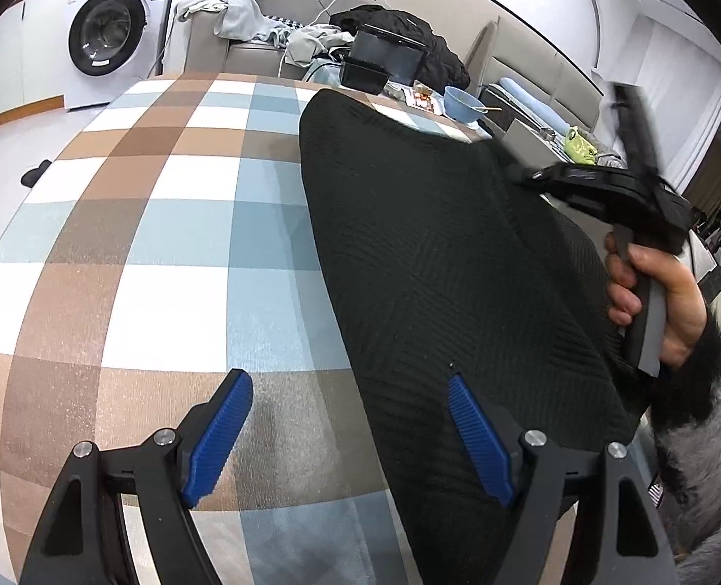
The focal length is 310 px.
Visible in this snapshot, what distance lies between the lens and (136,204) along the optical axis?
186 mm

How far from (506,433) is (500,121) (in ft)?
9.014

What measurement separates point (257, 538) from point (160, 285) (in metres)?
0.146

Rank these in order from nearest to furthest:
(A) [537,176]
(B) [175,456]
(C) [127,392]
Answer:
(B) [175,456] → (C) [127,392] → (A) [537,176]

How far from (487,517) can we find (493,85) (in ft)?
10.422

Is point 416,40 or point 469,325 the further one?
point 416,40

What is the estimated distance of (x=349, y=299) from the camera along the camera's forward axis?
0.174 metres

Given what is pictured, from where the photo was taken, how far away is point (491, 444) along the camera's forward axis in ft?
0.245

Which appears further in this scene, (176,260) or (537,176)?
(537,176)

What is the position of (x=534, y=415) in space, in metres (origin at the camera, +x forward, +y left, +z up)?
(0.159, -0.108, -0.075)

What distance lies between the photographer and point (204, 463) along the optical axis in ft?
0.228

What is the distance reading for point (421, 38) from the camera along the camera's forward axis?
1.336m

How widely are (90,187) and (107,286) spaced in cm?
12.1

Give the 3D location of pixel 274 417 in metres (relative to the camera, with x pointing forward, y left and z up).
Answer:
(0.139, 0.041, -0.061)

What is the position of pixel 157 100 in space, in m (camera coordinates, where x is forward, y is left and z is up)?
(0.302, 0.278, 0.268)

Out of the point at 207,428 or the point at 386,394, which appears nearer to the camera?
the point at 207,428

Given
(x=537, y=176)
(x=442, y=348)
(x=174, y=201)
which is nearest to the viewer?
(x=442, y=348)

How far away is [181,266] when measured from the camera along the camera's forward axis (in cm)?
17.1

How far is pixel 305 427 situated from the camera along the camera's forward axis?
0.462ft

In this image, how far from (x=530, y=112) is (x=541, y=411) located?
9.289 feet

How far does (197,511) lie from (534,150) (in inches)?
40.92

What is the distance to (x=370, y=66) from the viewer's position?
0.938 metres

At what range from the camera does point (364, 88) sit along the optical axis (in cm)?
89.9
